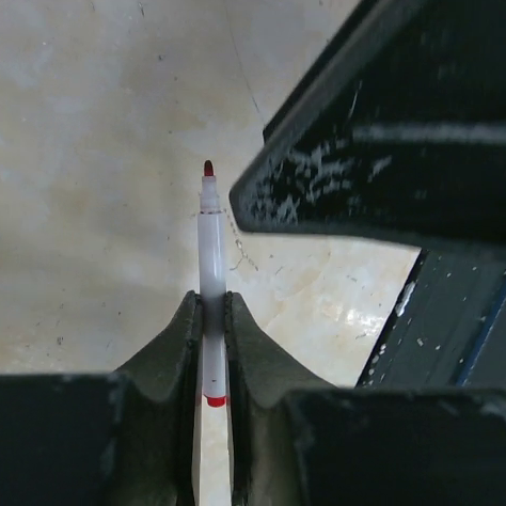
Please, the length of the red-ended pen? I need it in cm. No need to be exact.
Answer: 9 cm
